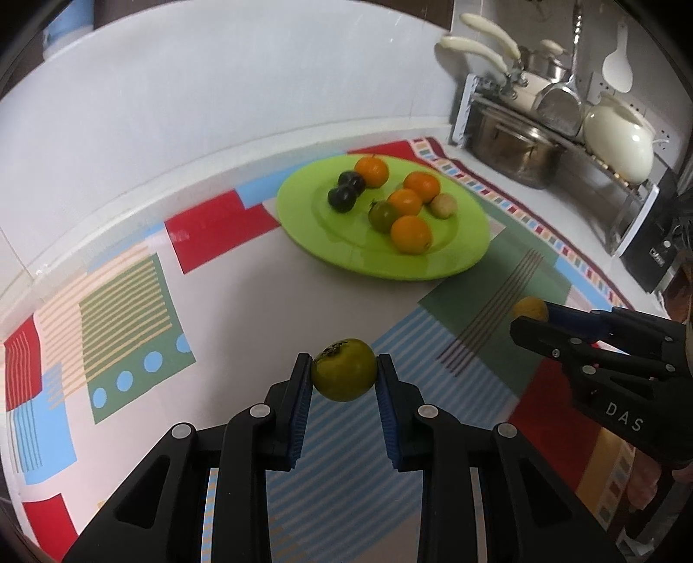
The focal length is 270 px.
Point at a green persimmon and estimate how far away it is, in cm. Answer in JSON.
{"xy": [344, 370], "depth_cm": 9.9}
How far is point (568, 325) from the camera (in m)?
0.13
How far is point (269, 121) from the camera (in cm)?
24.3
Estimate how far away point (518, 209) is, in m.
0.31
